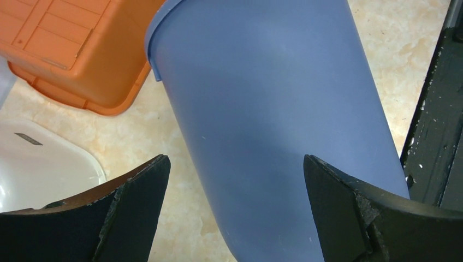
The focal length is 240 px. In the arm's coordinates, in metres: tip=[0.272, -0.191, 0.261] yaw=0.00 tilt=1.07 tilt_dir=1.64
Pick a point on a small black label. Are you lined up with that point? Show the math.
Small black label: at (23, 136)
Where the gripper would land, going straight down: (242, 165)
Error right in the picture ≈ -0.372 m
Error up in the picture ≈ 0.056 m
Picture right, in the arm's axes = (cos(yaw), sin(yaw)) = (cos(0.00), sin(0.00)) = (1.000, 0.000)
Picture up, in the arm's axes = (-sin(yaw), cos(yaw)) = (0.000, 1.000)
Move = error right · picture right + error up · picture up = -0.372 · (1.000, 0.000) + 0.056 · (0.000, 1.000) = (-0.372, 0.056) m
Target = tip + move = (0.272, -0.191) + (-0.372, 0.056) = (-0.100, -0.135) m
Length of the move = √((-0.372)² + 0.056²) = 0.376 m
Lined up (within 0.02 m)? 0.376 ≥ 0.02, so no
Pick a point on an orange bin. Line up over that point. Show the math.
Orange bin: at (71, 40)
Where the gripper would land, going straight down: (242, 165)
Error right in the picture ≈ -0.257 m
Error up in the picture ≈ 0.186 m
Picture right, in the arm's axes = (cos(yaw), sin(yaw)) = (cos(0.00), sin(0.00)) = (1.000, 0.000)
Picture up, in the arm's axes = (-sin(yaw), cos(yaw)) = (0.000, 1.000)
Move = error right · picture right + error up · picture up = -0.257 · (1.000, 0.000) + 0.186 · (0.000, 1.000) = (-0.257, 0.186) m
Target = tip + move = (0.272, -0.191) + (-0.257, 0.186) = (0.015, -0.005) m
Length of the move = √((-0.257)² + 0.186²) = 0.317 m
Lined up before moving (within 0.02 m)? 0.317 ≥ 0.02, so no
